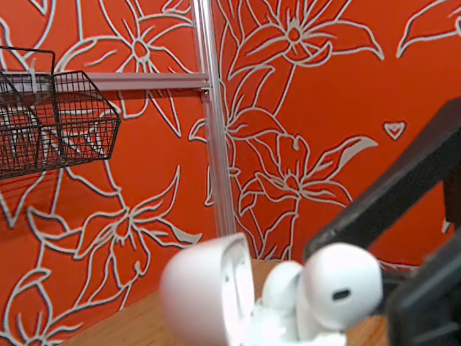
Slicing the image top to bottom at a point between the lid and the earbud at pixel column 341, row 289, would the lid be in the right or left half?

left

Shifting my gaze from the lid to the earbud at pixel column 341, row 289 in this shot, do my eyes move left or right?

right

